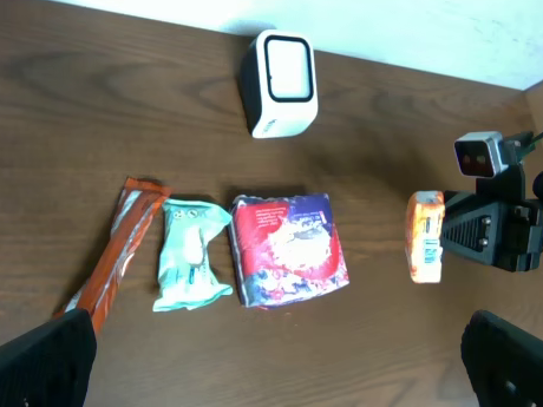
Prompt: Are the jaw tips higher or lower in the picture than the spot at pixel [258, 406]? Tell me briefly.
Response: In the picture, the jaw tips appear higher than the spot at pixel [258, 406].

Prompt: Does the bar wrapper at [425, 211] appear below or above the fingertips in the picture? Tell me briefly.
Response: The bar wrapper at [425, 211] appears above the fingertips in the picture.

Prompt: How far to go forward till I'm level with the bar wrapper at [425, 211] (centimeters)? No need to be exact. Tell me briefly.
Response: Looks like 22 cm.

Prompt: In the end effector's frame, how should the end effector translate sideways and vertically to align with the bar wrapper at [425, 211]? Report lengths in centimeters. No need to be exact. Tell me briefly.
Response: Go 13 cm right and 9 cm down.

